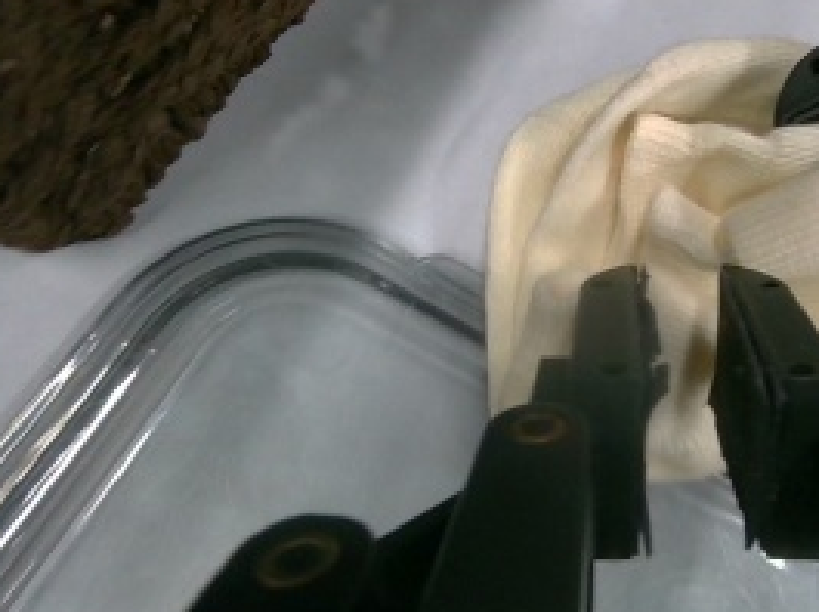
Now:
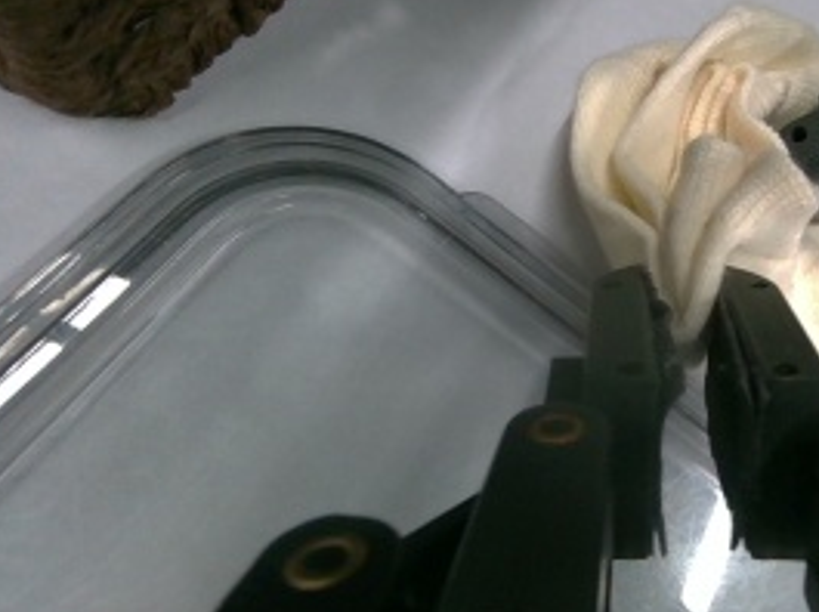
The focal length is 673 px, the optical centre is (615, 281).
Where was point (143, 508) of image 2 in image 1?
[155, 602]
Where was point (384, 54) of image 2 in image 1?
[333, 130]
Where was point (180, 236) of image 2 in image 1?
[157, 345]
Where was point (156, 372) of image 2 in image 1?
[151, 475]
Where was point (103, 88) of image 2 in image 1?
[60, 224]
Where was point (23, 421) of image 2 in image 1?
[37, 539]
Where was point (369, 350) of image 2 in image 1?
[349, 425]
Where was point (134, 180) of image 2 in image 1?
[109, 298]
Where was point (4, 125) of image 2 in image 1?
out of view
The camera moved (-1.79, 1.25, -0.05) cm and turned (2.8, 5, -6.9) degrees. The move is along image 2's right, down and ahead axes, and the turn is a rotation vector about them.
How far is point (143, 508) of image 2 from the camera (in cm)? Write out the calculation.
In image 1: (155, 602)
Lens distortion: small
Without the rotation = (155, 602) rotated by (-2.8, -5, 6.9) degrees = (8, 601)
Shift in x = 8 - 143 = -135 px
Pixels from centre = 8 - 615 = -607 px
Depth = (focal length * move right - pixels from centre * move ahead) / shift = (673 * (-1.79) - (-607) * (-0.05)) / (-135) = (-1204.67 - 30.35) / (-135) = -1235.02 / (-135) = 9.1 cm
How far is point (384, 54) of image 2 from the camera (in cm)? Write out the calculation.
In image 1: (333, 130)
Lens distortion: small
Without the rotation = (333, 130) rotated by (-2.8, -5, 6.9) degrees = (284, 122)
Shift in x = 284 - 384 = -100 px
Pixels from centre = 284 - 615 = -331 px
Depth = (focal length * move right - pixels from centre * move ahead) / shift = (673 * (-1.79) - (-331) * (-0.05)) / (-100) = (-1204.67 - 16.55) / (-100) = -1221.22 / (-100) = 12.2 cm
